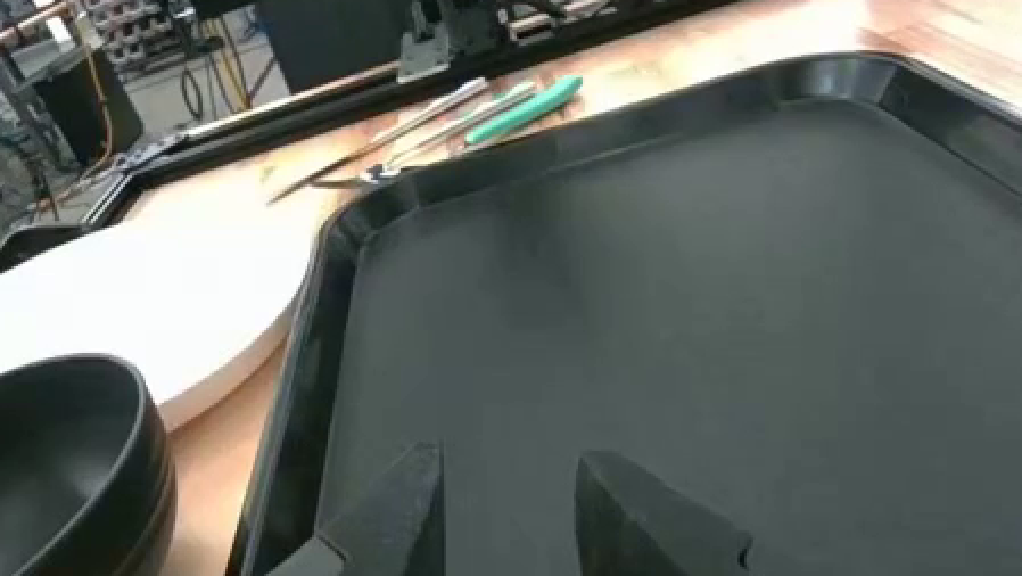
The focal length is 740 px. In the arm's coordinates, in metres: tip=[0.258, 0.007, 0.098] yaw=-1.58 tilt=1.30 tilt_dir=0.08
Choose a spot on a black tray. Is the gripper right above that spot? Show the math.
Black tray: pixel (788, 283)
Spot straight below the gripper: below the picture
Offset right in the picture ≈ 0.095 m
Offset up in the picture ≈ 0.166 m
Picture right, in the arm's axes = (cos(yaw), sin(yaw)) = (cos(-1.58), sin(-1.58)) = (-0.009, -1.000)
Picture up, in the arm's axes = (-sin(yaw), cos(yaw)) = (1.000, -0.009)
Move = offset right × picture right + offset up × picture up = 0.095 × (-0.009, -1.000) + 0.166 × (1.000, -0.009) = (0.165, -0.096) m
Target = tip + move = (0.258, 0.007) + (0.165, -0.096) = (0.423, -0.089) m
Length of the move = √(0.165² + (-0.096)²) = 0.191 m
Lined up (within 0.02 m)? 0.191 ≥ 0.02, so no
